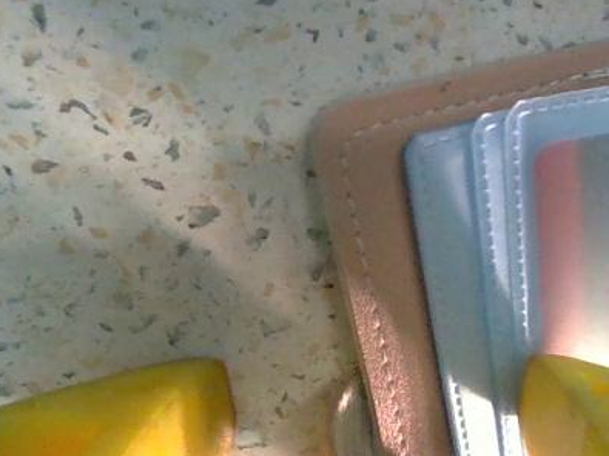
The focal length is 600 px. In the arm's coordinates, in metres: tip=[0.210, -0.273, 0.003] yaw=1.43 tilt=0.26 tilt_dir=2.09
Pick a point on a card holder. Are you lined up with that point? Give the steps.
Card holder: at (370, 242)
Spot straight below the gripper: (370, 384)
Error right in the image ≈ -0.001 m
Error up in the image ≈ 0.025 m
Image right, in the arm's axes = (cos(yaw), sin(yaw)) = (cos(1.43), sin(1.43)) = (0.140, 0.990)
Image up, in the arm's axes = (-sin(yaw), cos(yaw)) = (-0.990, 0.140)
Move = error right × image right + error up × image up = -0.001 × (0.140, 0.990) + 0.025 × (-0.990, 0.140) = (-0.025, 0.003) m
Goal = tip + move = (0.210, -0.273) + (-0.025, 0.003) = (0.185, -0.270) m
Length of the move = √((-0.025)² + 0.003²) = 0.025 m
Lined up (within 0.02 m)? 0.025 ≥ 0.02, so no
